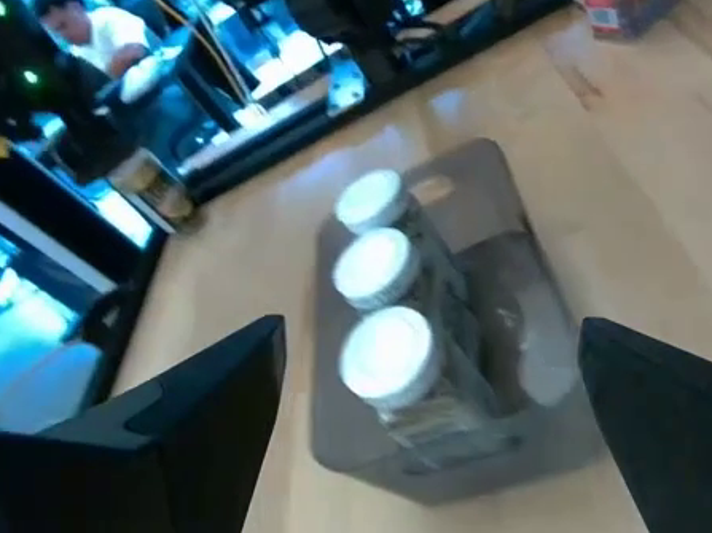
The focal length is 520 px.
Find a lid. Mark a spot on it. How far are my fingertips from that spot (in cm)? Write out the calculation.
Where the fingertips would meet: at (418, 342), depth ≈ 11.0 cm
Lid: at (389, 363), depth ≈ 22.0 cm
Ahead = object depth - fingertip depth = 22.0 - 11.0 = 11.0 cm
Right of the fingertips ≈ -0.2 cm
Down from the fingertips ≈ 2.8 cm
Distance = sqrt(ahead^2 + right^2 + down^2) = sqrt(11.0^2 + (-0.2)^2 + 2.8^2) = 11.4 cm
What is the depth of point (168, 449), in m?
0.06
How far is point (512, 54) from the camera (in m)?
0.54
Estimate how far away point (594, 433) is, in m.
0.24
